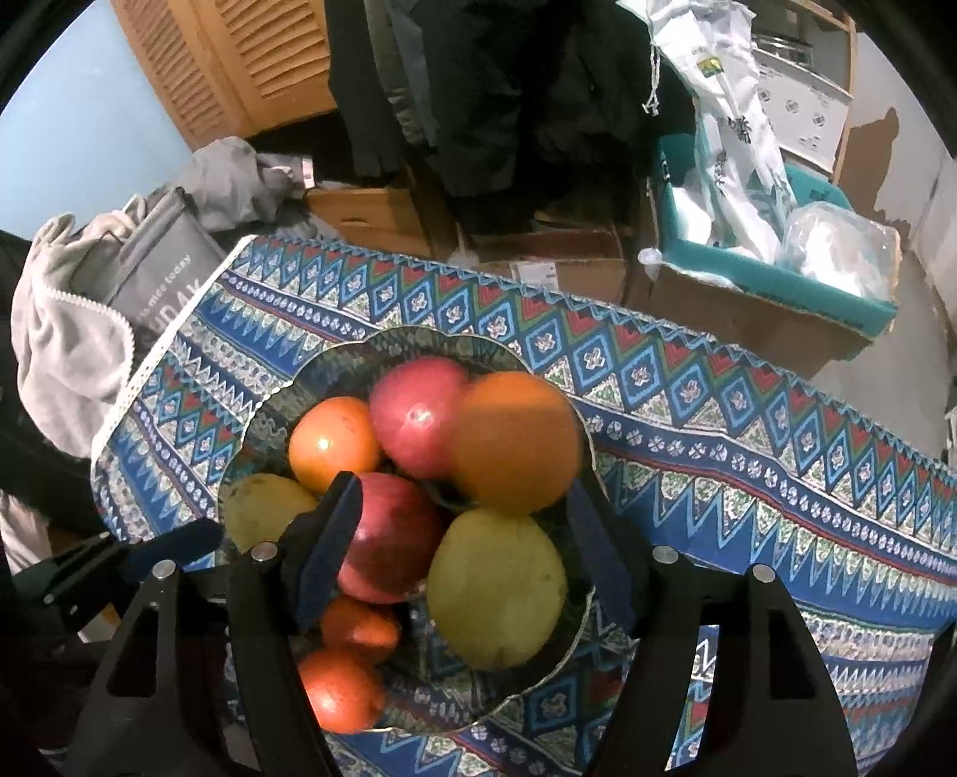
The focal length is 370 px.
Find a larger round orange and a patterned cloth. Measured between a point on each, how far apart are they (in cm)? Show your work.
Larger round orange: pixel (516, 443), depth ≈ 13.7 cm
Patterned cloth: pixel (729, 459), depth ≈ 16.6 cm
Offset across the image ≈ 13.2 cm
Depth offset = 16.6 - 13.7 = 2.9 cm
Straight-line distance = √(offset across the image² + depth offset²) = √(13.2² + 2.9²) = 13.5 cm
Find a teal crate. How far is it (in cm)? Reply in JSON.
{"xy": [769, 281], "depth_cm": 27.3}
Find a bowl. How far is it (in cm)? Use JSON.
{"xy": [433, 694], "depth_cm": 16.2}
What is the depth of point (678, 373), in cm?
21.2
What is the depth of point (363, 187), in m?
0.707
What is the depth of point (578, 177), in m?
0.503
